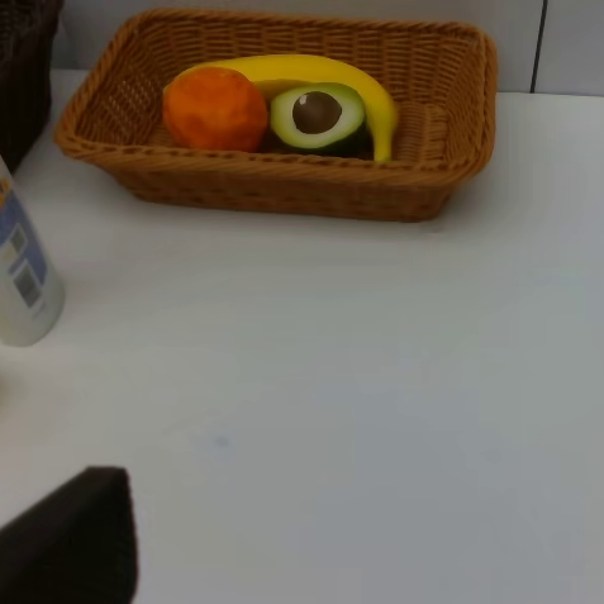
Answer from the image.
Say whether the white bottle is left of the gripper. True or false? True
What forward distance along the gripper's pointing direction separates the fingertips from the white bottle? 33.3 cm
